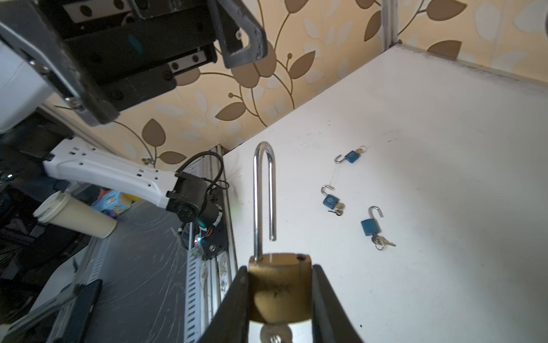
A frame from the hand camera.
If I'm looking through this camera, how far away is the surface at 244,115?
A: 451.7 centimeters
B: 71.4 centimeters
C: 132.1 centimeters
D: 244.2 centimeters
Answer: B
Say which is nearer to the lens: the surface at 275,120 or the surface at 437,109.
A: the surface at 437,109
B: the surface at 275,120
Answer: A
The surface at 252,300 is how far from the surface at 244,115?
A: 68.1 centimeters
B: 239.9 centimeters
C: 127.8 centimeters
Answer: A
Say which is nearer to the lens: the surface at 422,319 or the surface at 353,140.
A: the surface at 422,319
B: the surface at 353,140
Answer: A
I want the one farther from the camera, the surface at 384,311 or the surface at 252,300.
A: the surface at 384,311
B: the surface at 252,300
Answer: A
